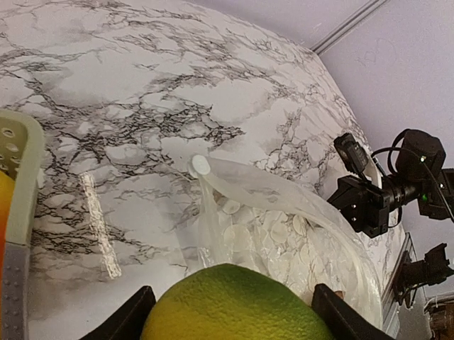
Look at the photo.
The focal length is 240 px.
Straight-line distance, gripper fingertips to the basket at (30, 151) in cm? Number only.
11.8

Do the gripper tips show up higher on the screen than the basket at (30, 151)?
no

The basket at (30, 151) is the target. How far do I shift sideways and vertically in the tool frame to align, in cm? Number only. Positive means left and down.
[9.9, -6.0]

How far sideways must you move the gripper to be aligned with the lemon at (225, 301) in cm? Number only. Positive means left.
0.3

